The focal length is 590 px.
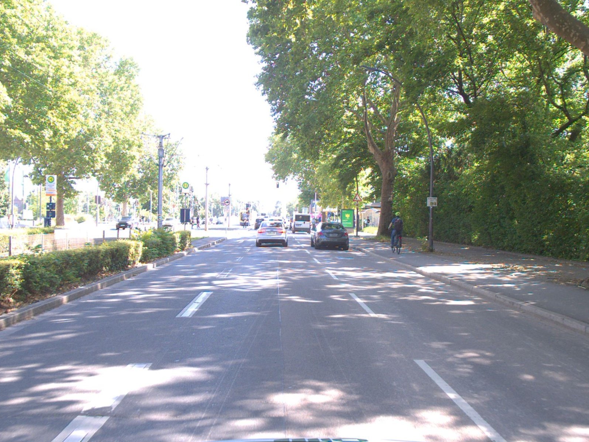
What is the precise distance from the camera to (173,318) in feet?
30.5

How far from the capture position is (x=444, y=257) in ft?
79.5

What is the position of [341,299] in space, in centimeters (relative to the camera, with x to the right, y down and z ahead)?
(91, 146, 1162)

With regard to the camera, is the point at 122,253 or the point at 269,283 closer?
the point at 269,283

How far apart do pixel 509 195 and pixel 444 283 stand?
12.2 metres

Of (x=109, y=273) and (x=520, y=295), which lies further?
(x=109, y=273)

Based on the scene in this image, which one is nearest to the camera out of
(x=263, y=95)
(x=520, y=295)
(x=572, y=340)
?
(x=572, y=340)

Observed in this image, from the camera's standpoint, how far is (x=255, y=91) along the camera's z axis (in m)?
40.7

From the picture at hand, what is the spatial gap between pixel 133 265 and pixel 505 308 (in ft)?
37.5

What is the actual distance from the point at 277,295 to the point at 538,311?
4.87 m

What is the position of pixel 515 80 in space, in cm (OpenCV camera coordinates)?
(916, -553, 2471)

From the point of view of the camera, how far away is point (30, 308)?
9794 millimetres

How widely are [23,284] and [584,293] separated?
10.8 metres

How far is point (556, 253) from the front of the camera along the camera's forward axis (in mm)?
23155

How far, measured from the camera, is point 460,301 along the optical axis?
12.2 m

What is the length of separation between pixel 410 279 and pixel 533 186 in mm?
9676

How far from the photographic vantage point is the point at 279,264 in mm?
20552

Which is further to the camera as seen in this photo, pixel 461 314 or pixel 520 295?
pixel 520 295

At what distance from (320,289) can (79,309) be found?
5260mm

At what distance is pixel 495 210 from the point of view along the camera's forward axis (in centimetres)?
2810

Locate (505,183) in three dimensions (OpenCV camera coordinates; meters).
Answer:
(9.20, -1.58, 26.05)

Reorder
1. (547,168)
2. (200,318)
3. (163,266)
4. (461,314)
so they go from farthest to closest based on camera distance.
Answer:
(547,168) > (163,266) > (461,314) > (200,318)

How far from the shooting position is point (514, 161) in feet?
78.1
